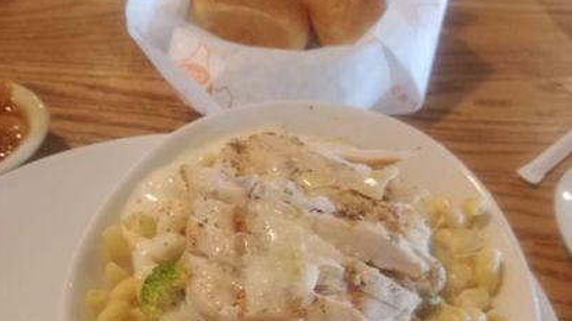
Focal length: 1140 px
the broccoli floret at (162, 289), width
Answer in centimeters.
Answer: 1.6 cm
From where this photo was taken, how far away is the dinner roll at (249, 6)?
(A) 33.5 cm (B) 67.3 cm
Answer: B
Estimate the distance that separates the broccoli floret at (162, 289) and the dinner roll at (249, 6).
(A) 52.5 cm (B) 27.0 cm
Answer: B
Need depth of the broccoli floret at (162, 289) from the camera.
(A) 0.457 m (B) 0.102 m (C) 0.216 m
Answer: A
